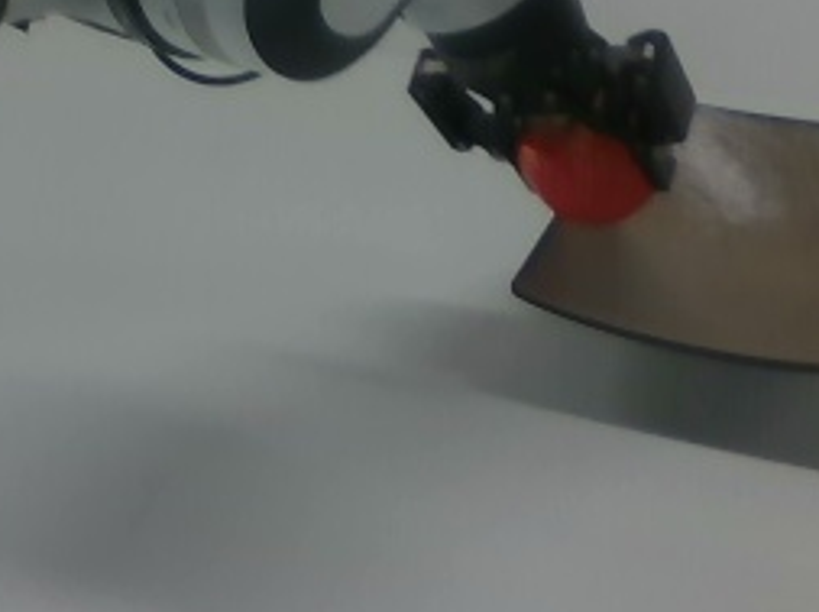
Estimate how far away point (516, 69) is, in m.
0.96
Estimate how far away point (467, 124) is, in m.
1.07
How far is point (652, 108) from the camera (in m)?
0.98
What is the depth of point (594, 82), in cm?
98.3
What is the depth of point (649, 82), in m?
0.96
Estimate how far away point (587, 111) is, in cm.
99.4
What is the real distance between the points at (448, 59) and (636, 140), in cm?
11.5
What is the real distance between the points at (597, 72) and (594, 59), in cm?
0.7
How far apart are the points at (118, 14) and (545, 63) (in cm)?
21.6
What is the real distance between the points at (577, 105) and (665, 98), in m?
0.04
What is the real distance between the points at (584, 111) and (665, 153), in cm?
5.7
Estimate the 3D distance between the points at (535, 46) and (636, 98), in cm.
9.2
